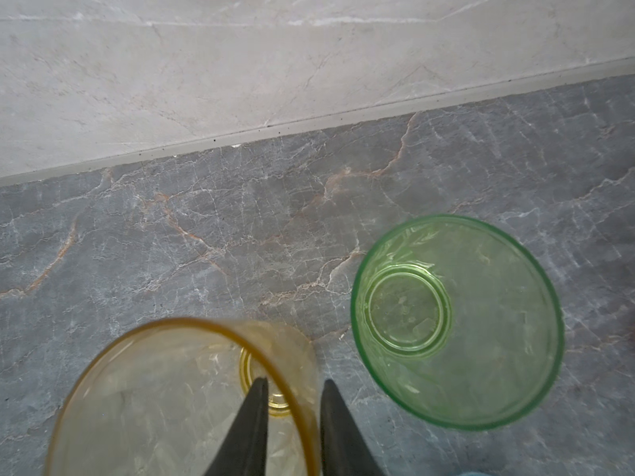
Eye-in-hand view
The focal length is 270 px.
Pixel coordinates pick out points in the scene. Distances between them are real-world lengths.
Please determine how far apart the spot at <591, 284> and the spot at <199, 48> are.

~31.6 centimetres

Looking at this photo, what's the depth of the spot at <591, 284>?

~20.2 centimetres

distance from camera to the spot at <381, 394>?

~19.7 centimetres

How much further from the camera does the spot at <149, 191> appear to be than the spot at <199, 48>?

~6.4 centimetres

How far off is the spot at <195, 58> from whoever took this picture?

~19.2 centimetres

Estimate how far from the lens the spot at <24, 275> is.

~24.3 centimetres

